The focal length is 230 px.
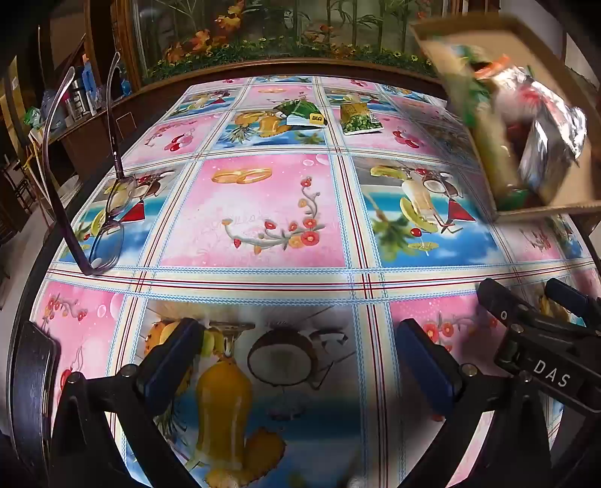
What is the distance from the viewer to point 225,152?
218 millimetres

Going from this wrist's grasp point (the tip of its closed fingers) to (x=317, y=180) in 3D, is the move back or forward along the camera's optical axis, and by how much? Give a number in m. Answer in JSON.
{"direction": "forward", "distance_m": 0.056}

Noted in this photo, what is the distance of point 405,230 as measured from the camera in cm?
15.4

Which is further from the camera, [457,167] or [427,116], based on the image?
[427,116]

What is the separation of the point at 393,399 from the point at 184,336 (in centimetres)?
10.3

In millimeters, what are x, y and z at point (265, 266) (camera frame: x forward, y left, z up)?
(136, 20, -8)

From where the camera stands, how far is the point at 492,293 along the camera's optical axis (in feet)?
0.338

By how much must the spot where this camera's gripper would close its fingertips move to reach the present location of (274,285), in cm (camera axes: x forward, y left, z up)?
(-0.2, 1.4, 1.6)

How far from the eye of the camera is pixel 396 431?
3.11 inches

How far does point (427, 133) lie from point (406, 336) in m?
0.308

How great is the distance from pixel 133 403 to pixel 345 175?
0.675 feet

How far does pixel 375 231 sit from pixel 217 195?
0.126 metres

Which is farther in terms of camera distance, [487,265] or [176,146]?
[176,146]

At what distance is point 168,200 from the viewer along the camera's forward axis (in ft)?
0.575

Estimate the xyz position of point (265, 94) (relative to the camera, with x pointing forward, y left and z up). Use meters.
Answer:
(0.352, 0.063, 0.292)

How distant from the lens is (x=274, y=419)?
86 millimetres

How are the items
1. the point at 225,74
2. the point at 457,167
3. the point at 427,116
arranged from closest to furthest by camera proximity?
the point at 457,167 < the point at 427,116 < the point at 225,74

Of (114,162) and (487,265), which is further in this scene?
(114,162)

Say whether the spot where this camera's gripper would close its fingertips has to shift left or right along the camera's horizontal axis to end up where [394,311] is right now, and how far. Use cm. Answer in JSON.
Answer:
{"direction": "right", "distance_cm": 5.4}

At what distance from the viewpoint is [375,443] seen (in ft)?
0.251

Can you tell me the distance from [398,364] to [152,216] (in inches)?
8.05

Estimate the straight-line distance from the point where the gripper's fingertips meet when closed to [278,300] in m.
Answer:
0.016

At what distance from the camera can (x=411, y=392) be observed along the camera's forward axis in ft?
0.299

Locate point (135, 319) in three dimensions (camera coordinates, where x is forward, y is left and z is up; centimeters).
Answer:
(11.2, 10.1, -4.1)

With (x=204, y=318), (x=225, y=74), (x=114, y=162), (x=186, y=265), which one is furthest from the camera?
(x=225, y=74)

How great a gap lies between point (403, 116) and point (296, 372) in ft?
1.287

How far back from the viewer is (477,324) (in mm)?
109
